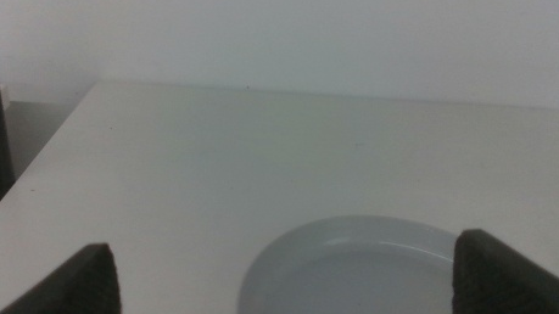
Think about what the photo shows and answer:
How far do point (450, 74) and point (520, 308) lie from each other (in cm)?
56.8

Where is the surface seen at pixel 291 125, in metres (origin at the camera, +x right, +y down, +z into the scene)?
(0.013, -0.032, 0.567)

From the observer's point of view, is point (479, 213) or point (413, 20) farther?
point (413, 20)

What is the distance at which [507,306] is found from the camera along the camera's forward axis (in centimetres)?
9.6

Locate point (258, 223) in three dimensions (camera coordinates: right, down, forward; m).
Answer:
(-0.016, 0.050, 0.415)

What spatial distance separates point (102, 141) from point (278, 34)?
222 millimetres

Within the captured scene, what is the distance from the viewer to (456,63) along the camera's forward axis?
0.619 meters

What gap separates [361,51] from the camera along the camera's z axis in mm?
612

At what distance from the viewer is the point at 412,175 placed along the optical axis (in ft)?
1.617

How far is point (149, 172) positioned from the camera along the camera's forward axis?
0.469 metres

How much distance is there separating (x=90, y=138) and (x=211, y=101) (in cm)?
14.5

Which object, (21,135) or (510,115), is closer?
(510,115)

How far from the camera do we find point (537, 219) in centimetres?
44.5

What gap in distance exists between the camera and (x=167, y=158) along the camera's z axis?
489mm

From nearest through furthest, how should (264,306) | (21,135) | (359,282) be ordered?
(264,306)
(359,282)
(21,135)

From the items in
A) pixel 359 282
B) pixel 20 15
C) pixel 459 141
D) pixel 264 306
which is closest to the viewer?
pixel 264 306

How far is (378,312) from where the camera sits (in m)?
0.344

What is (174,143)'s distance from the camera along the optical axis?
1.701 feet

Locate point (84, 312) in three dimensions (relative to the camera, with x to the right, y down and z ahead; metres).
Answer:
(-0.035, 0.028, 0.101)

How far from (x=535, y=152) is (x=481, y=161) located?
0.066m

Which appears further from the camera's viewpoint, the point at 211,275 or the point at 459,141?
the point at 459,141

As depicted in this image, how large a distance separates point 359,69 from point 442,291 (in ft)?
1.046

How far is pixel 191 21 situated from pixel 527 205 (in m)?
0.379
